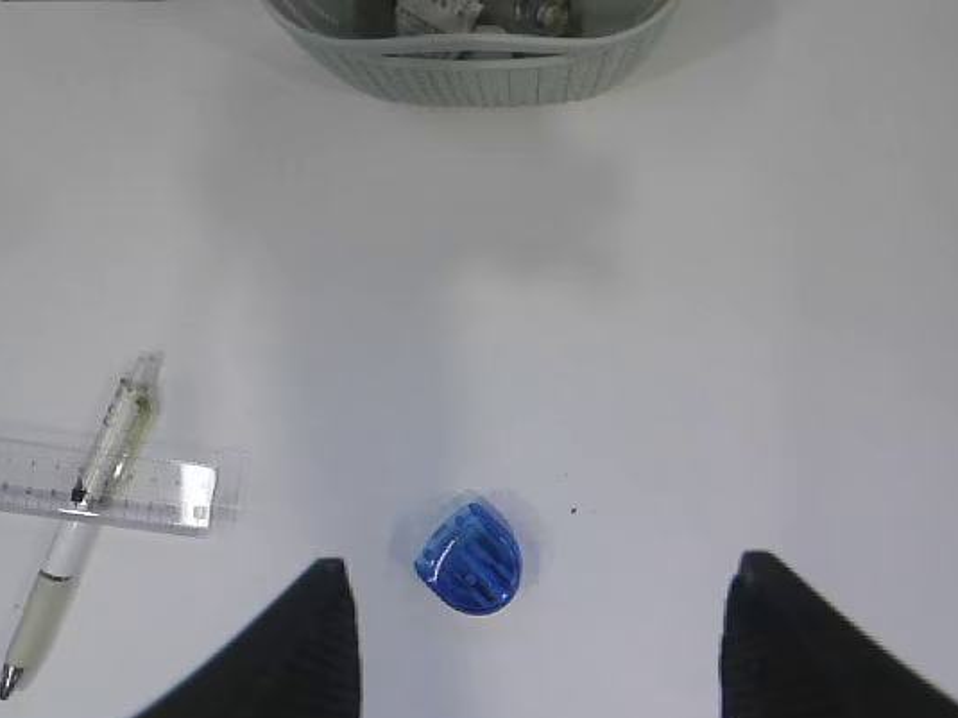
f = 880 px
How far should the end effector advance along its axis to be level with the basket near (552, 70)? 21.8cm
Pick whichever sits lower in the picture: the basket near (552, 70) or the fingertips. The fingertips
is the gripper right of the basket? No
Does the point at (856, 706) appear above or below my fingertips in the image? Below
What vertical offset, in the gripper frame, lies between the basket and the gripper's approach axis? 5.0cm up
